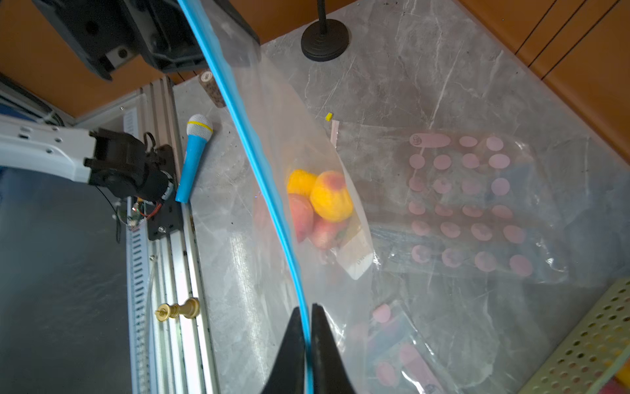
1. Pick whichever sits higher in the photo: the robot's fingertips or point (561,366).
the robot's fingertips
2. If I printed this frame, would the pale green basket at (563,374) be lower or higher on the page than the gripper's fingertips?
lower
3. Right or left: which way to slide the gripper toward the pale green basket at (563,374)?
right
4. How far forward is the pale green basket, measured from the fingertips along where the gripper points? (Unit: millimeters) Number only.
80
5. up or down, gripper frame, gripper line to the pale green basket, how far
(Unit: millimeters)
down 199
